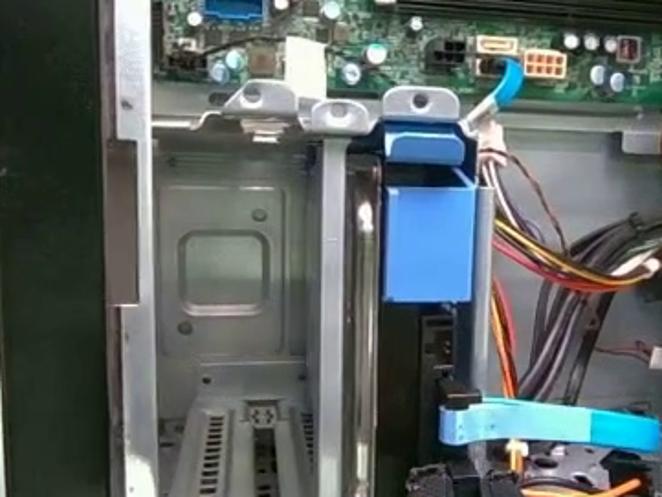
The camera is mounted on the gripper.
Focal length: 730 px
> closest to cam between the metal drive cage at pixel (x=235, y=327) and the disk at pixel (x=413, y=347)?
the disk
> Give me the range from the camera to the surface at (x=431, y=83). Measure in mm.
299 millimetres
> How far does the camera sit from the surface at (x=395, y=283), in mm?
163 millimetres
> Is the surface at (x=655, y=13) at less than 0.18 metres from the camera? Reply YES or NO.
NO
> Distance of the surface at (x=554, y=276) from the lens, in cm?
26.6 centimetres
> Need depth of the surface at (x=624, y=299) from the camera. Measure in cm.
33.9 centimetres
